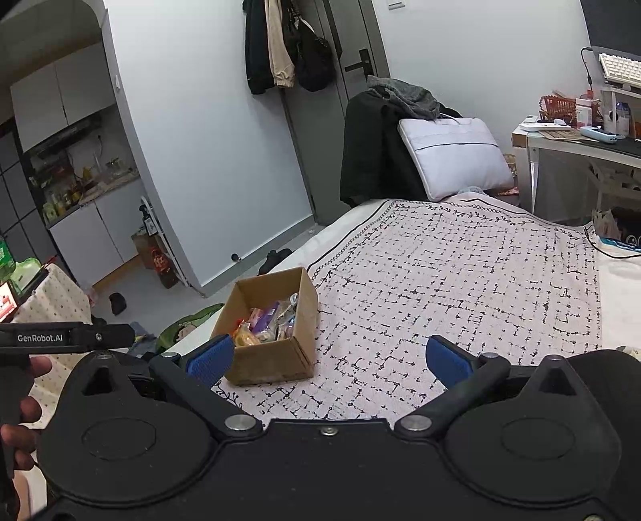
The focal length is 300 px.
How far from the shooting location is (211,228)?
1.53 meters

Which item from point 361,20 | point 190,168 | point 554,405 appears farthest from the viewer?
point 190,168

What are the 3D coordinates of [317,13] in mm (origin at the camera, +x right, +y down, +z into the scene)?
(-61, -1266, 1122)

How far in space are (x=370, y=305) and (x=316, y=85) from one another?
4.086ft

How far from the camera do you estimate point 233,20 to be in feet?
4.00

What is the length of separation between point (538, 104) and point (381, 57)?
0.70m

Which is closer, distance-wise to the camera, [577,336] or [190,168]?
[577,336]

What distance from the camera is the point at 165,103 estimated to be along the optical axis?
1.15 metres

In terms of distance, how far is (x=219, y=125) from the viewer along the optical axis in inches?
55.36

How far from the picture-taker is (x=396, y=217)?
815 millimetres

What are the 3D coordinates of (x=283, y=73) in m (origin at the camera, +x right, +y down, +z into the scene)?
(-0.235, -0.963, 1.286)

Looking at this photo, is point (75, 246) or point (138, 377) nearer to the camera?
point (138, 377)

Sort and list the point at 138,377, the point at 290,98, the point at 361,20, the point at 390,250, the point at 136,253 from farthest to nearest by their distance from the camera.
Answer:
the point at 136,253 → the point at 290,98 → the point at 361,20 → the point at 390,250 → the point at 138,377

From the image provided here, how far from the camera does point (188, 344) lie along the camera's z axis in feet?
1.90

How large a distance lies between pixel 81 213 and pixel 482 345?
269.9 cm

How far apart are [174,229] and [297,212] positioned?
825 millimetres

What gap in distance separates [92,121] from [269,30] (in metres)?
1.89

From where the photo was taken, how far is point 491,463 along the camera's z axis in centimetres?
4.0

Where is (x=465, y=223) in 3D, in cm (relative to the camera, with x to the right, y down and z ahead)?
(34.4, -10.2, 69.9)

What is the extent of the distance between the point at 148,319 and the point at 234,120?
125.1cm

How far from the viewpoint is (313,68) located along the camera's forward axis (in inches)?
48.85

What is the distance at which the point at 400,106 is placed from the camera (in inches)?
32.36

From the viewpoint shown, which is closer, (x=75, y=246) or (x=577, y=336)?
(x=577, y=336)
